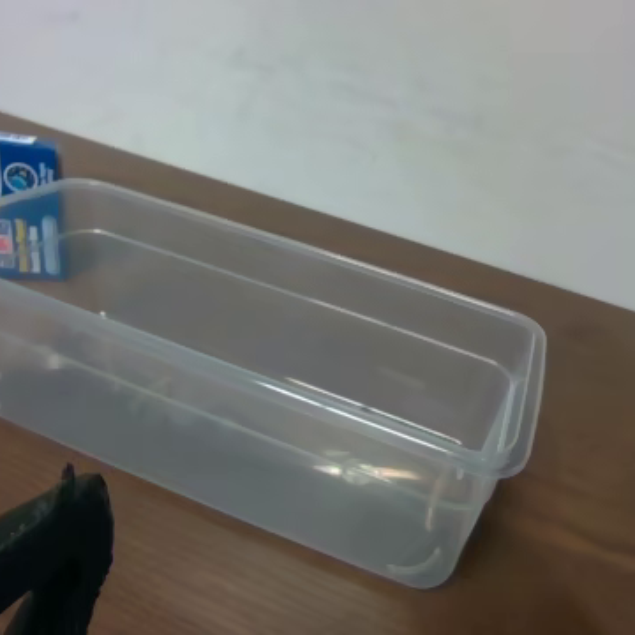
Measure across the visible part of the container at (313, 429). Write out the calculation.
Actual size: about 15.3 cm
Edges: (165, 485), (249, 228)
Size in pixels = sqrt((249 - 165)^2 + (485 - 228)^2) = 270 px
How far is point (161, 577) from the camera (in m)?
0.257
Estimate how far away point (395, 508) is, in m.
0.251
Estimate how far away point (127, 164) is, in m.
0.670
